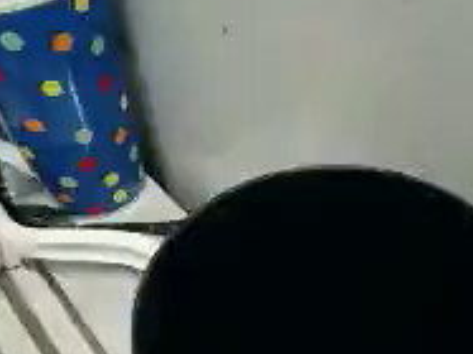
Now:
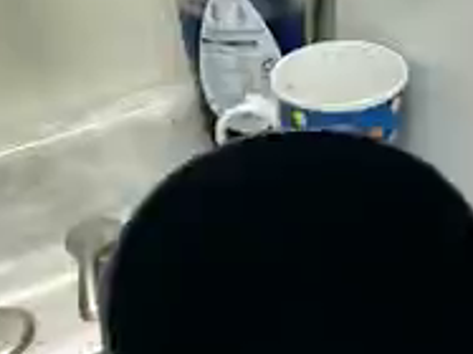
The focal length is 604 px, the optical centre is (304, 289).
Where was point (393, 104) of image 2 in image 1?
[77, 1]
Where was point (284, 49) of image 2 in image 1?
out of view
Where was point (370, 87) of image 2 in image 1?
out of view
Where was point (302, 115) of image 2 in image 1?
out of view
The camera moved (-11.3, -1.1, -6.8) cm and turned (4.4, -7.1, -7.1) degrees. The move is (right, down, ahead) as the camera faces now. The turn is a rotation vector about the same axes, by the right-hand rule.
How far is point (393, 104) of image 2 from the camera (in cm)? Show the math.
Match in image 1: (77, 1)
Lens distortion: small
With the camera's turn undone = (77, 1) rotated by (-4.4, 7.1, 7.1) degrees = (196, 45)
Disparity in x = 196 - 393 = -197 px
Pixels from centre = 196 - 304 = -108 px
Depth = (focal length * move right - pixels from centre * move ahead) / disparity = (604 * (-11.3) - (-108) * (-6.8)) / (-197) = (-6825.2 - 734.4) / (-197) = -7559.6 / (-197) = 38.4 cm
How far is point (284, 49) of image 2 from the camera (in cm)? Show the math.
Match in image 1: out of view, so can't triangulate
Depth by eye ~ 42.1 cm
